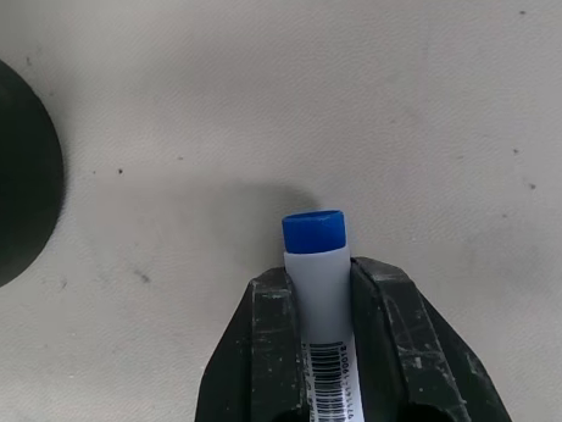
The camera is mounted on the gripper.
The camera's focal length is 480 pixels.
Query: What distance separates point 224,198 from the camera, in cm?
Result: Around 11.6 cm.
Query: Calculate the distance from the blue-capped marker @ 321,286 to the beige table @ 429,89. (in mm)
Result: It's about 52 mm.
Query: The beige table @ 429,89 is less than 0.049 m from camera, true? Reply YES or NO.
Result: NO
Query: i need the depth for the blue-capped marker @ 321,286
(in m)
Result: I'd estimate 0.095 m.
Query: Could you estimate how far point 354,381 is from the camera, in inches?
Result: I'd estimate 3.8 in.
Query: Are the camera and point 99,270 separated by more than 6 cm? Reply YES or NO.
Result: YES
